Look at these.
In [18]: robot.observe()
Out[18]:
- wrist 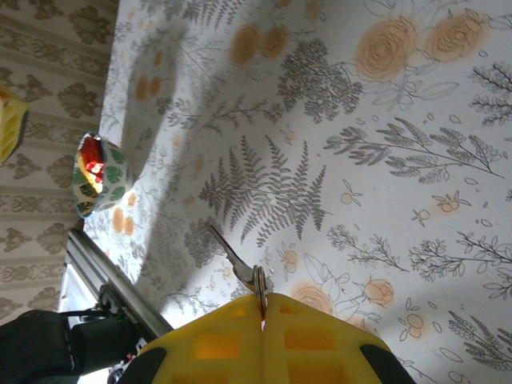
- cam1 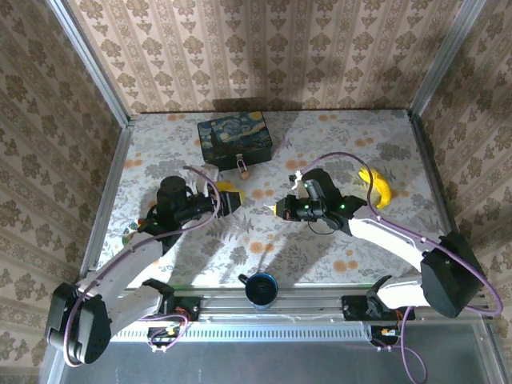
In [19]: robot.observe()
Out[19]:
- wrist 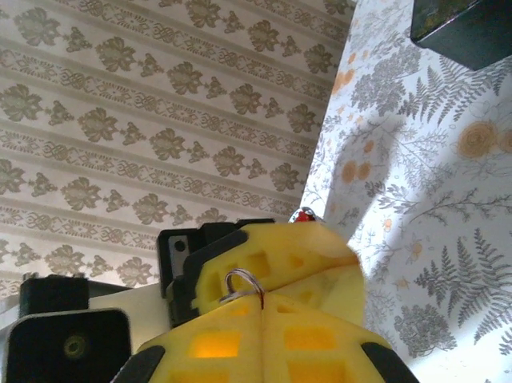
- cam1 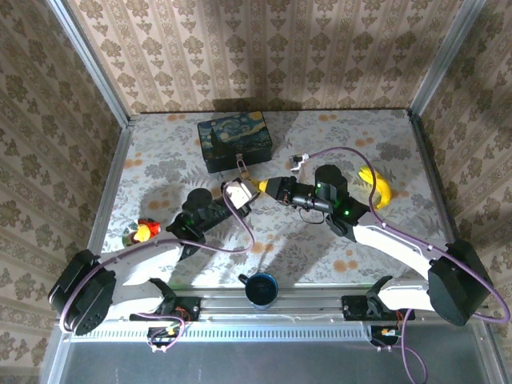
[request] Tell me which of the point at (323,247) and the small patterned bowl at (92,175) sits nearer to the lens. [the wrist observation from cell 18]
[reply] the point at (323,247)
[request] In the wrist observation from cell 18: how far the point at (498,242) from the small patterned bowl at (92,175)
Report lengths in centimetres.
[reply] 43.4 cm
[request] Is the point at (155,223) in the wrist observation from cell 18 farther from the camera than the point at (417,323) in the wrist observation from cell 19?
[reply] yes
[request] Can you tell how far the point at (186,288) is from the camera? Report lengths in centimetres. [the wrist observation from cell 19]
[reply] 13.2 cm
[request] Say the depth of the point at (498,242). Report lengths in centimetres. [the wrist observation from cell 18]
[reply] 16.1 cm
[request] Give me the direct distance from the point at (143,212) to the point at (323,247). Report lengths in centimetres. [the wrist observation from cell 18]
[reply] 28.5 cm
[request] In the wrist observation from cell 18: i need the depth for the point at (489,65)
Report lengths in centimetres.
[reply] 16.8 cm
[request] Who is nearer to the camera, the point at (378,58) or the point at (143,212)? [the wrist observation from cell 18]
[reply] the point at (378,58)
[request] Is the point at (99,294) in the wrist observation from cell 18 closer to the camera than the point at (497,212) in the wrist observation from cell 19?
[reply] no
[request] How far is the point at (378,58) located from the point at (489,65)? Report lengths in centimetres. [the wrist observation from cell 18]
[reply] 6.6 cm
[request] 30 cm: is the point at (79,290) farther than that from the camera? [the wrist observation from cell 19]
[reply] no
